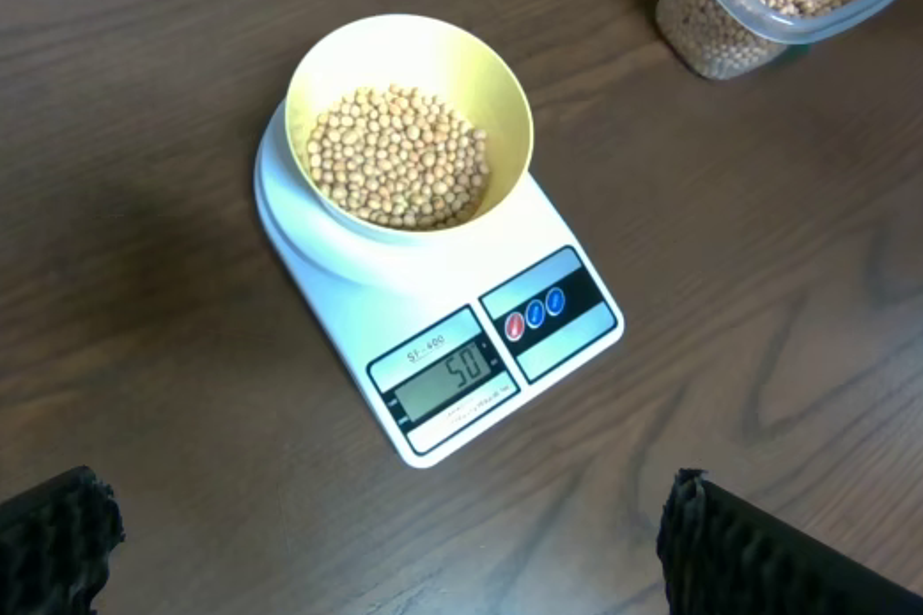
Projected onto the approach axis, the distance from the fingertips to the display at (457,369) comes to 19 cm.
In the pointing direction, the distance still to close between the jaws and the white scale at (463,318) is 21 cm.
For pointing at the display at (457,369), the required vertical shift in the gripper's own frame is down.
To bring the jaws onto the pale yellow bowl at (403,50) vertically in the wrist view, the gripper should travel 6 cm up.
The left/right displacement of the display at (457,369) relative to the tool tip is 3 cm to the right.
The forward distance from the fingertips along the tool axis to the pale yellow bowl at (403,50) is 26 cm.
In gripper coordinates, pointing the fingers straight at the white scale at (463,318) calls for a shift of 4 cm to the right and 7 cm down.
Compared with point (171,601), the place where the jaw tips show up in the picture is higher.
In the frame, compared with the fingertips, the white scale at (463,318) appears higher.
